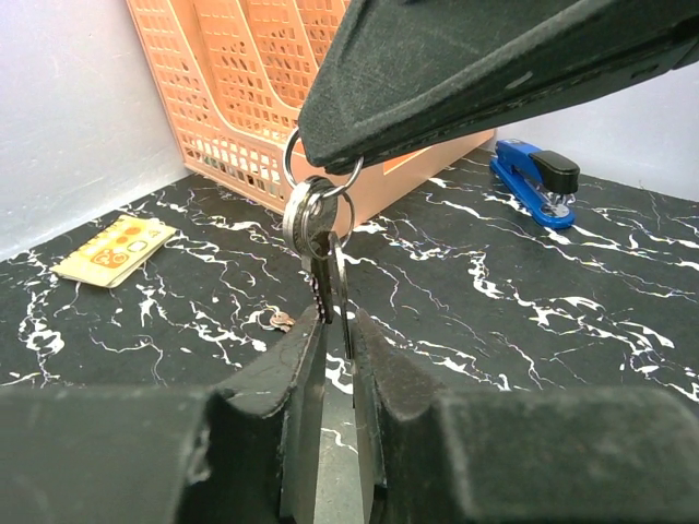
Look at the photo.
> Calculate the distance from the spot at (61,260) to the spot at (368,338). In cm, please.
Somewhere around 47.7 cm.
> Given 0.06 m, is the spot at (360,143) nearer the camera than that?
No.
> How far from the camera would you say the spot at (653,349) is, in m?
I'd estimate 0.305 m.
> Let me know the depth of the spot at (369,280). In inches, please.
Roughly 15.5 in from the viewpoint.
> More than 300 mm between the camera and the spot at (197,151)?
Yes.
